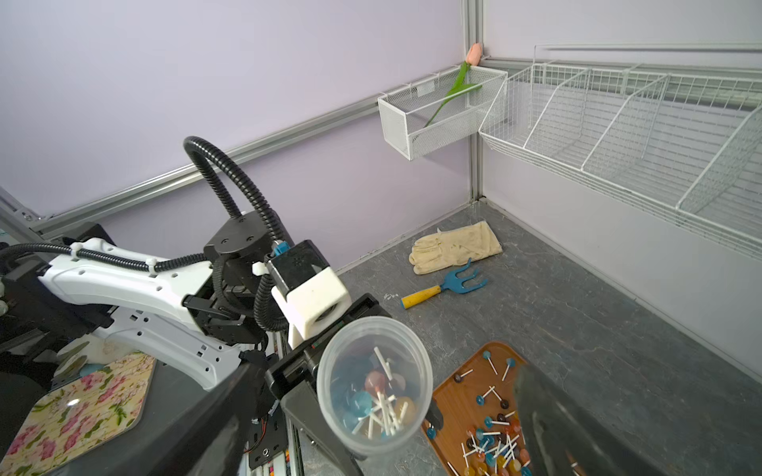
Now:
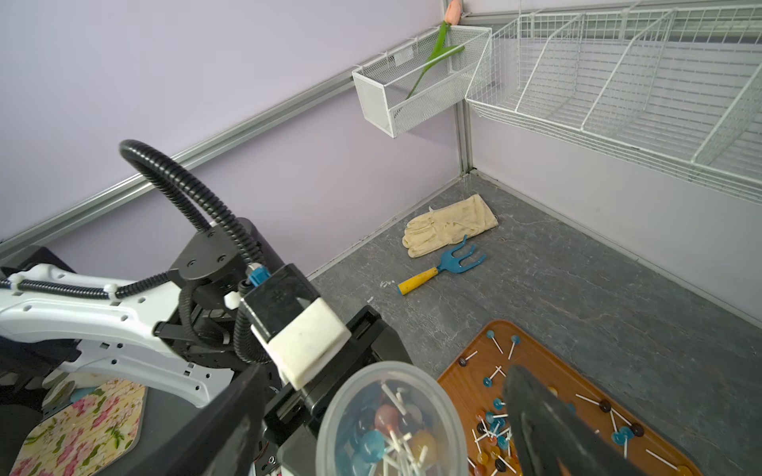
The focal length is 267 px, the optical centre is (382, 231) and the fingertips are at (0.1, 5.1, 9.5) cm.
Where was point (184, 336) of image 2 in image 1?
[207, 308]
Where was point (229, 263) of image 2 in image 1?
[256, 243]
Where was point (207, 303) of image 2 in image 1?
[234, 276]
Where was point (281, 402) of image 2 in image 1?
[287, 363]
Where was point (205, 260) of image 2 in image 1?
[236, 239]
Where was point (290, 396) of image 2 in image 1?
[295, 359]
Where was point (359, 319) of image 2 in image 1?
[359, 304]
